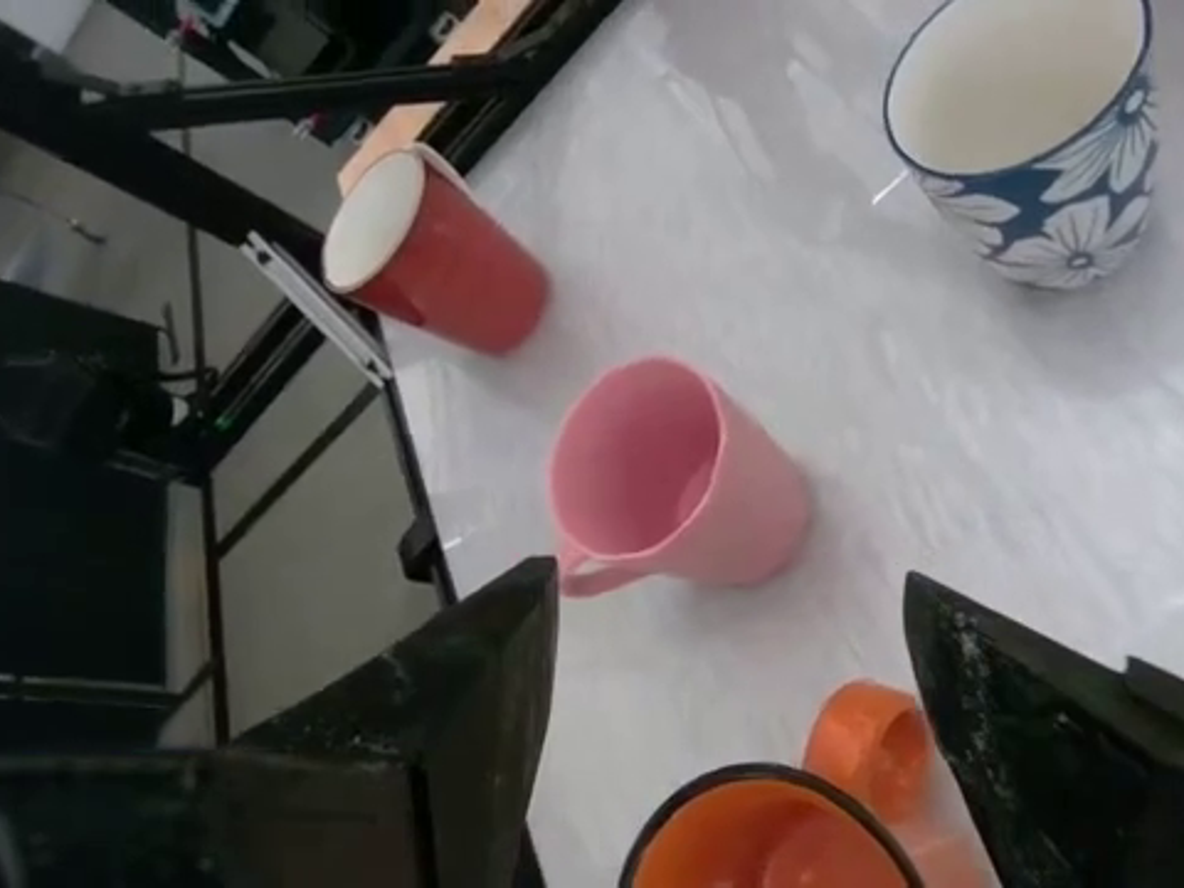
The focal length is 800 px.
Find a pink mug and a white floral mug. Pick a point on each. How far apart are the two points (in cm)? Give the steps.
Pink mug: pixel (719, 521), depth ≈ 30.8 cm
White floral mug: pixel (1019, 90), depth ≈ 26.5 cm
Gap in the image plane ≈ 17.7 cm
Depth gap = 30.8 - 26.5 = 4.3 cm
Total distance = √(gap in the image plane² + depth gap²) = √(17.7² + 4.3²) = 18.2 cm
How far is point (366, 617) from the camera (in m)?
1.960
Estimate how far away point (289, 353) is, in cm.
72.7
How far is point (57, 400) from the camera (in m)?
0.666
